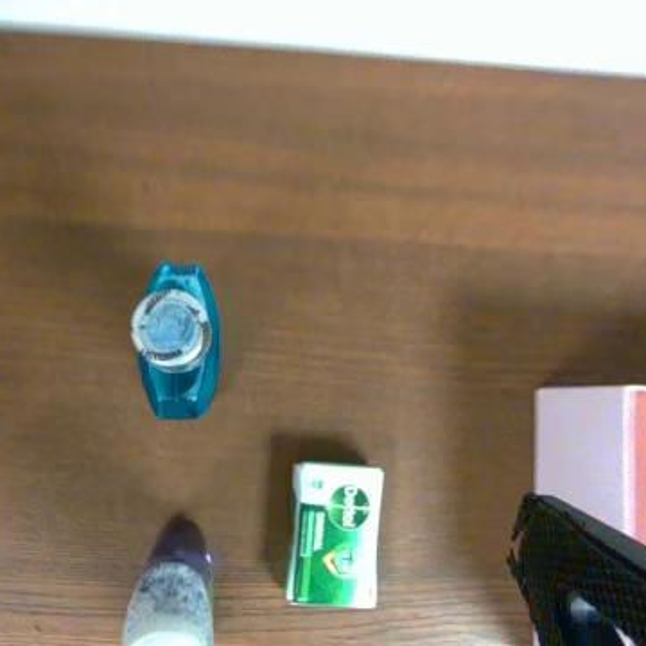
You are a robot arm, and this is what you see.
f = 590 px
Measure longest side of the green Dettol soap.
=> approx. 9 cm
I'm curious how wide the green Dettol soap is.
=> approx. 5 cm
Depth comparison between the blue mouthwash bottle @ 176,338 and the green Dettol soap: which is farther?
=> the green Dettol soap
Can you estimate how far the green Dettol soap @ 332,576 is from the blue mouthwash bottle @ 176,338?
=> approx. 22 cm
